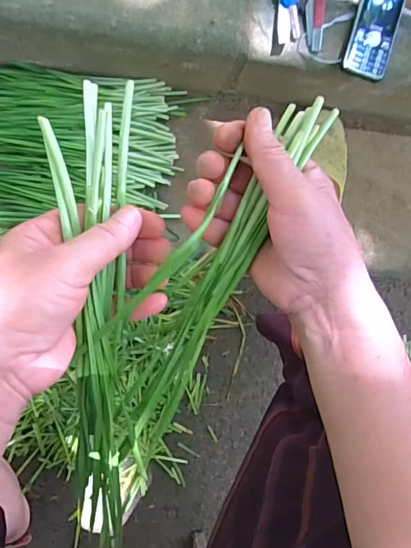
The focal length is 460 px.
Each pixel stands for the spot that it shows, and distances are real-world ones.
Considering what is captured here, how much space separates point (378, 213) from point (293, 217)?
555 millimetres

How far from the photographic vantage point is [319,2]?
587 millimetres

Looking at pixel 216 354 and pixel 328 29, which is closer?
pixel 328 29

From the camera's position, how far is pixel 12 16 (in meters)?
0.558

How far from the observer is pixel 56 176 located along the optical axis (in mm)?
263

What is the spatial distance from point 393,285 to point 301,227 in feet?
1.826

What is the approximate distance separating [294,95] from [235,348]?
0.384 metres

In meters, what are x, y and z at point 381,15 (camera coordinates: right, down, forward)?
(0.220, -0.323, 0.596)

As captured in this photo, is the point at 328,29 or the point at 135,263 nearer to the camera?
the point at 135,263

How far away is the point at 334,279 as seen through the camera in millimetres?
273

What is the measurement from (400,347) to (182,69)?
0.506 m

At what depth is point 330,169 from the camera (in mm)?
705

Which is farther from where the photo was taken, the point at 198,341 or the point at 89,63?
the point at 89,63

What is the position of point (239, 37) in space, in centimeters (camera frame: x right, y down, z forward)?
(4.2, -29.5, 59.0)

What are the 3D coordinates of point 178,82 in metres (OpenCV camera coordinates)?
(-0.039, -0.275, 0.673)

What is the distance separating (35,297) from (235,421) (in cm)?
55.4

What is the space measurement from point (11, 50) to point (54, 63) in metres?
0.056

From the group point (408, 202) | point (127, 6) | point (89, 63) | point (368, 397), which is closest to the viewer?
point (368, 397)

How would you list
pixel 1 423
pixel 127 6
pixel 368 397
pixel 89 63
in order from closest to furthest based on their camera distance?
pixel 1 423 < pixel 368 397 < pixel 127 6 < pixel 89 63

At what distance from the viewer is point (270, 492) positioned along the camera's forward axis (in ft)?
1.310

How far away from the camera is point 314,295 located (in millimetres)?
280

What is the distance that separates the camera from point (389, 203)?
2.542 ft

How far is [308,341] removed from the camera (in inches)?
11.43
